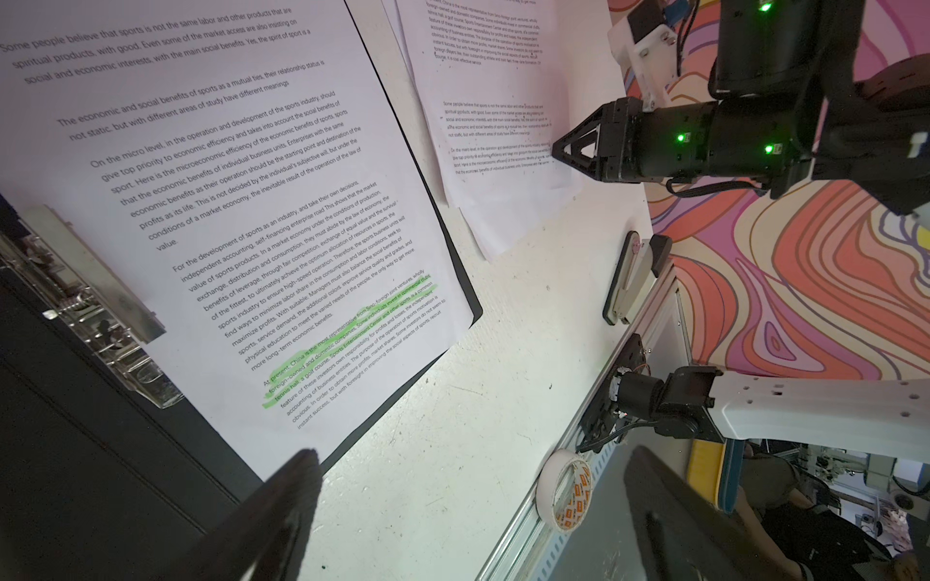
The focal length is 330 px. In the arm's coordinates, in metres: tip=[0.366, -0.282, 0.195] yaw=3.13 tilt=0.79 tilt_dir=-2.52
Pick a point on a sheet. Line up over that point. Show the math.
Sheet: pixel (201, 129)
Going straight down, the gripper lands at: (305, 356)
Error right in the picture ≈ -0.055 m
Error up in the picture ≈ 0.134 m
Picture right, in the arm's axes = (cos(yaw), sin(yaw)) = (cos(3.13), sin(3.13)) = (-1.000, 0.012)
Picture up, in the arm's axes = (-sin(yaw), cos(yaw)) = (-0.012, -1.000)
Move = error right * picture right + error up * picture up = -0.055 * (-1.000, 0.012) + 0.134 * (-0.012, -1.000) = (0.053, -0.135) m
New position = tip + move = (0.366, -0.282) + (0.053, -0.135) = (0.419, -0.417) m
Distance to move = sqrt(0.053^2 + (-0.135)^2) = 0.145 m
Lined up to begin with (within 0.02 m)? 0.145 >= 0.02, so no
